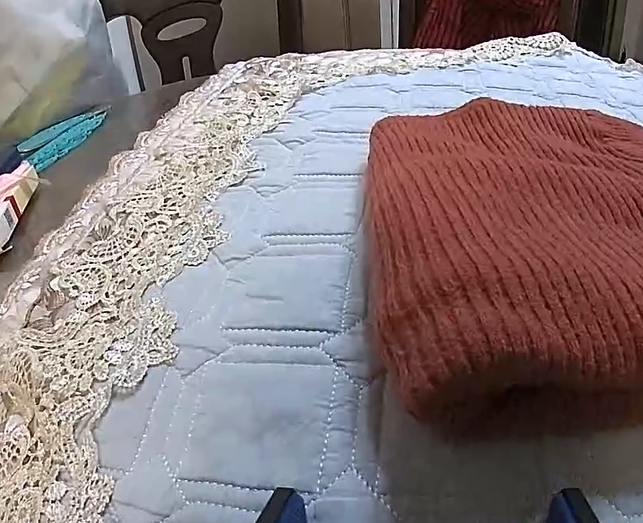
* **proximity winner the spot at (515, 370) vs the spot at (60, 187):** The spot at (515, 370).
* **proximity winner the spot at (432, 22) vs the spot at (507, 244):** The spot at (507, 244).
* **proximity winner the spot at (249, 128) vs the spot at (382, 275):** The spot at (382, 275).
* **the spot at (534, 200) depth from viewpoint:** 152 mm.
* **range the spot at (249, 128) to the spot at (382, 275):** 253 mm.
